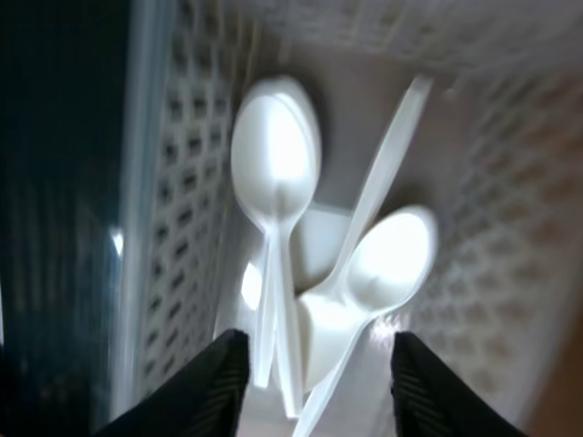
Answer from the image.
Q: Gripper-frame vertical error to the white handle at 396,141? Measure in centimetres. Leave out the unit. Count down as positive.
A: -2.5
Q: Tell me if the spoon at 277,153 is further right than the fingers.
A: No
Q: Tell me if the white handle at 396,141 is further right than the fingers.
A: Yes
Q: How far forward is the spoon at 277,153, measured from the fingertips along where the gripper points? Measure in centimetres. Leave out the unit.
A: 10.1
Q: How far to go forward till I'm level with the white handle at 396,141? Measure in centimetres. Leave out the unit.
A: 11.7
